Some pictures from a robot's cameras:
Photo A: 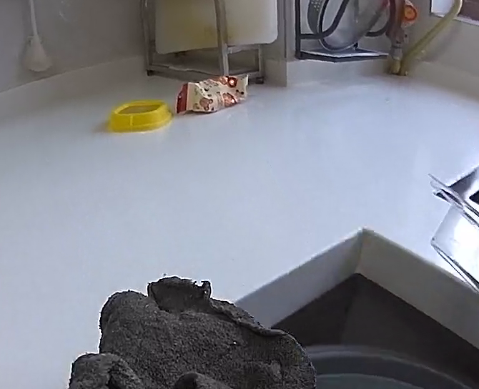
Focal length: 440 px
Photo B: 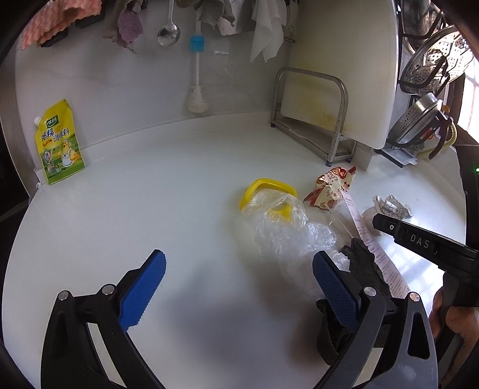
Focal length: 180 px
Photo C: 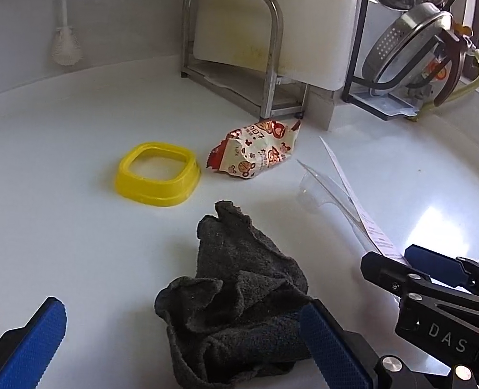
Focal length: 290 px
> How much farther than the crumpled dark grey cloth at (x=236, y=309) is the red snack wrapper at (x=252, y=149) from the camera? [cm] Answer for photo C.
13.5 cm
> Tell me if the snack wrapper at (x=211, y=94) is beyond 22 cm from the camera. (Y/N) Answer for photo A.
Y
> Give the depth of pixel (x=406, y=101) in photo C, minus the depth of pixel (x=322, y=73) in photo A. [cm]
-22.0 cm
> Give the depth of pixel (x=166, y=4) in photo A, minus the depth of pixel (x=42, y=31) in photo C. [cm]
38.3 cm
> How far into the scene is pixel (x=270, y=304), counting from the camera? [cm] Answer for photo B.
14.3 cm
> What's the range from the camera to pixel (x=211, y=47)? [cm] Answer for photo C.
41.4 cm
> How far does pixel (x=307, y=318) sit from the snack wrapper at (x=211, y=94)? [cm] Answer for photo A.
33.3 cm
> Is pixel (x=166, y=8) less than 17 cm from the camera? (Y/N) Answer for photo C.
N
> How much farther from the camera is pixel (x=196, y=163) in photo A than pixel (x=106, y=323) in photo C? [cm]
24.3 cm
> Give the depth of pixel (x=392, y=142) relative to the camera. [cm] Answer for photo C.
42.1 cm
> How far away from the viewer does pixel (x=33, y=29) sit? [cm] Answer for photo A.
62.5 cm
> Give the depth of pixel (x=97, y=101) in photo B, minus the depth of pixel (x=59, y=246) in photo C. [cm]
7.8 cm
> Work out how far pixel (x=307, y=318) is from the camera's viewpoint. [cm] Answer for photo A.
28.8 cm
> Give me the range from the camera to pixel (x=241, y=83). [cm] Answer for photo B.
37.3 cm
